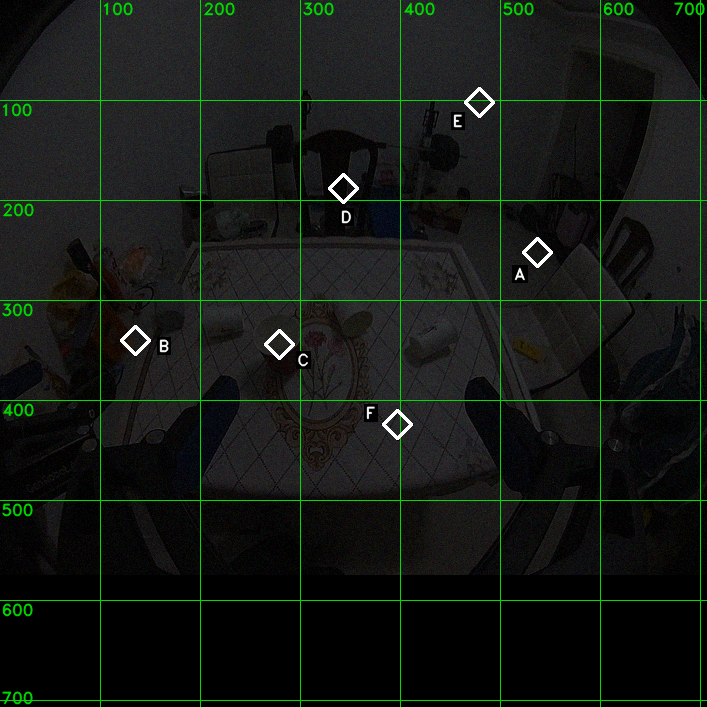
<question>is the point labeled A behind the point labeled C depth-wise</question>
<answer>yes</answer>
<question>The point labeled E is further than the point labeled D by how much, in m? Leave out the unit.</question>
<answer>0.46</answer>
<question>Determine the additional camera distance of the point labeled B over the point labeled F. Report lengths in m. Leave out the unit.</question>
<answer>0.08</answer>
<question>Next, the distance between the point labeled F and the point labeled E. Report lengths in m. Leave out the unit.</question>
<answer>2.64</answer>
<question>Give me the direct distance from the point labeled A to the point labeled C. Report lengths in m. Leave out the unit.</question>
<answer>2.75</answer>
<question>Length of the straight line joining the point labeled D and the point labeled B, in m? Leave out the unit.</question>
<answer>1.16</answer>
